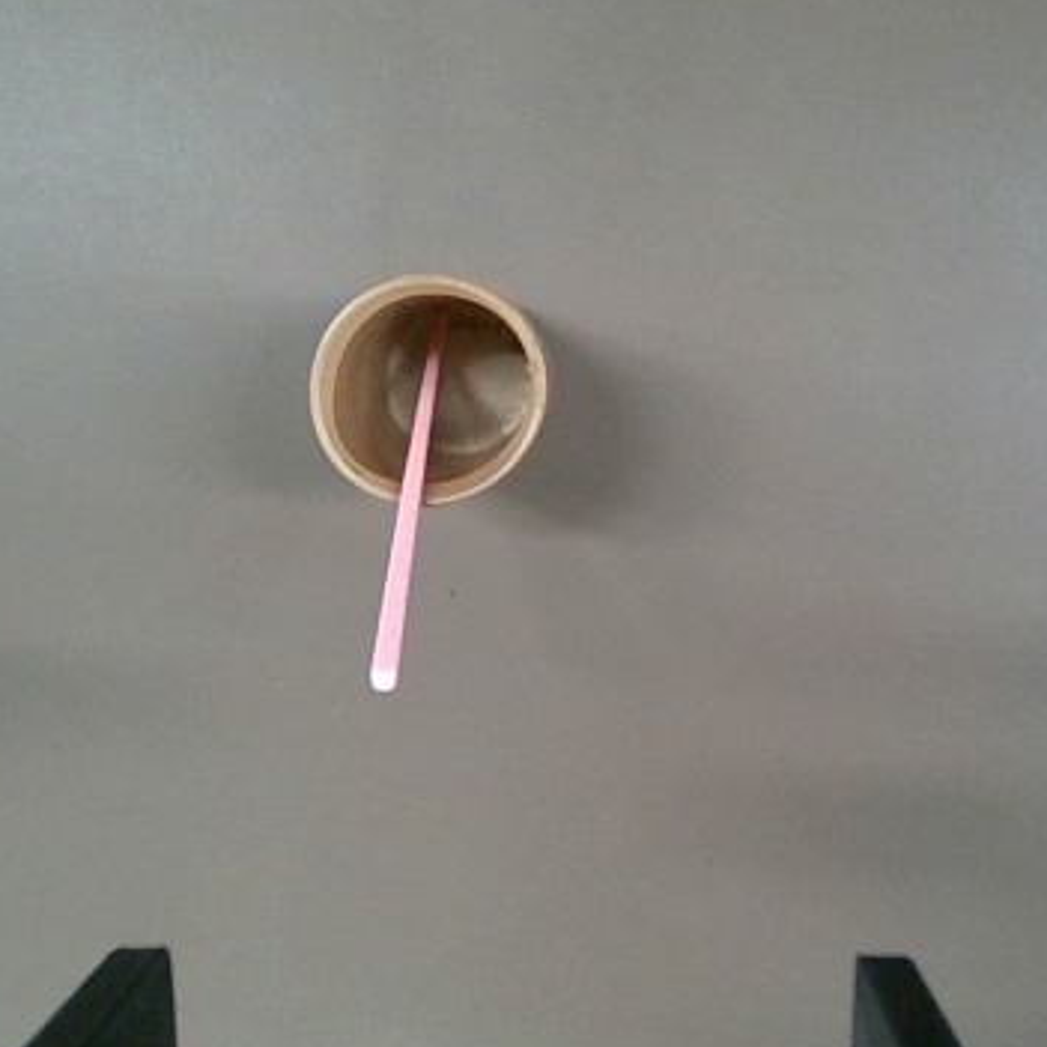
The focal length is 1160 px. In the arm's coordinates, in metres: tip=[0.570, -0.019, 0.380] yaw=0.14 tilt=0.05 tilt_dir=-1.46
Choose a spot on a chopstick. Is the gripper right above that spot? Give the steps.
Chopstick: at (404, 547)
Spot straight below the gripper: (571, 557)
Error right in the image ≈ -0.051 m
Error up in the image ≈ 0.030 m
Image right, in the arm's axes = (cos(yaw), sin(yaw)) = (cos(0.14), sin(0.14)) = (0.990, 0.140)
Image up, in the arm's axes = (-sin(yaw), cos(yaw)) = (-0.140, 0.990)
Move = error right · image right + error up · image up = -0.051 · (0.990, 0.140) + 0.030 · (-0.140, 0.990) = (-0.055, 0.023) m
Goal = tip + move = (0.570, -0.019) + (-0.055, 0.023) = (0.515, 0.004) m
Length of the move = √((-0.055)² + 0.023²) = 0.060 m
Lined up (within 0.02 m)? 0.060 ≥ 0.02, so no
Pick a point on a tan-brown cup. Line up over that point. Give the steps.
Tan-brown cup: at (431, 386)
Spot straight below the gripper: (571, 557)
Error right in the image ≈ -0.052 m
Error up in the image ≈ 0.081 m
Image right, in the arm's axes = (cos(yaw), sin(yaw)) = (cos(0.14), sin(0.14)) = (0.990, 0.140)
Image up, in the arm's axes = (-sin(yaw), cos(yaw)) = (-0.140, 0.990)
Move = error right · image right + error up · image up = -0.052 · (0.990, 0.140) + 0.081 · (-0.140, 0.990) = (-0.063, 0.073) m
Goal = tip + move = (0.570, -0.019) + (-0.063, 0.073) = (0.507, 0.054) m
Length of the move = √((-0.063)² + 0.073²) = 0.096 m
Lined up to begin with (within 0.02 m)? 0.096 ≥ 0.02, so no
